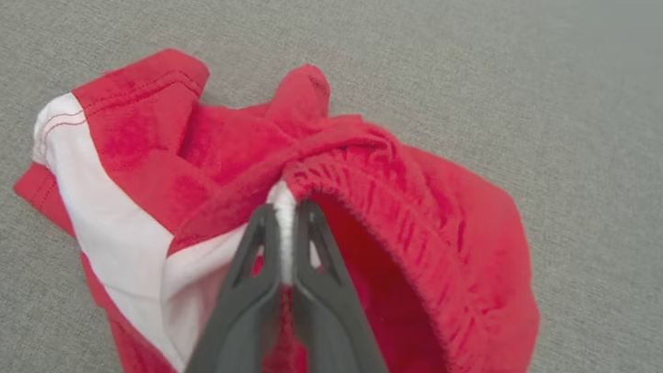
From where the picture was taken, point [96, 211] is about 17.5 centimeters away.
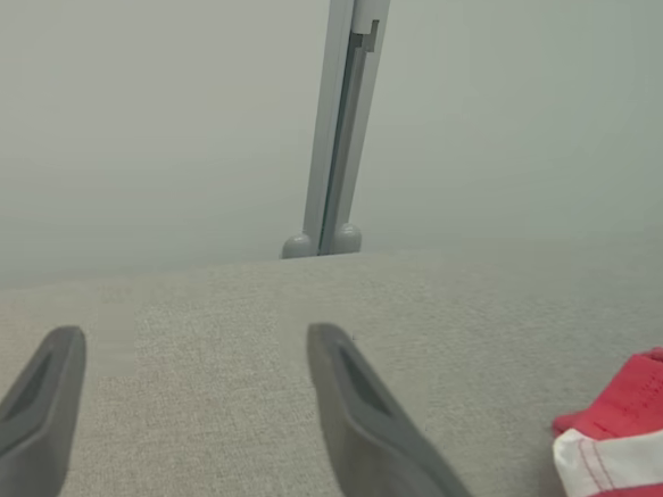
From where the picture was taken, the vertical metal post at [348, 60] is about 70.7 centimeters away.
